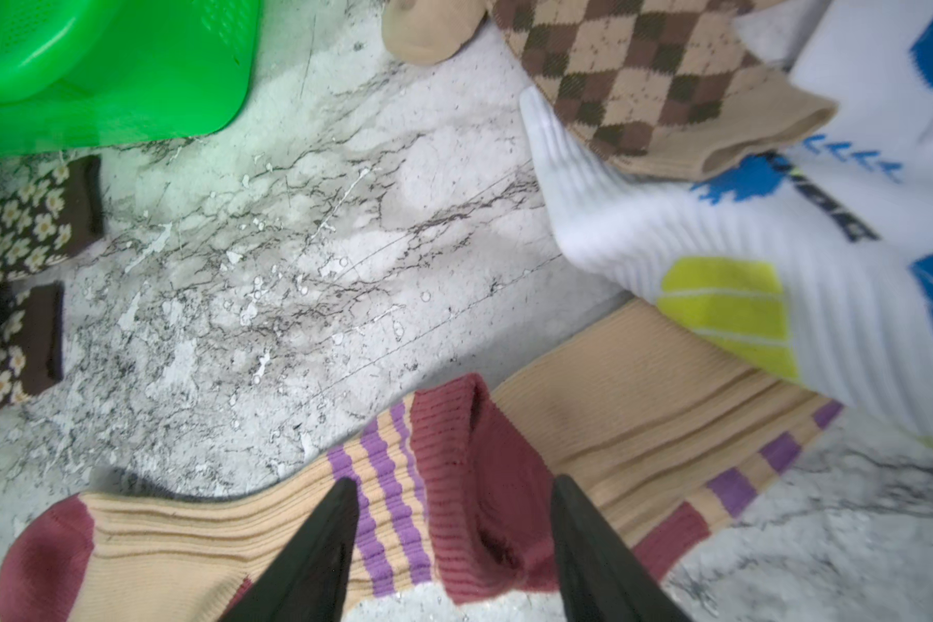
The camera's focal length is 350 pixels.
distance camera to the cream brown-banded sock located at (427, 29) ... 19.4 cm
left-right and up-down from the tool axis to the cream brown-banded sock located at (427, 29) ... left 1.7 cm and up 12.8 cm
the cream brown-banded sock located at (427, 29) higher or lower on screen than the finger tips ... higher
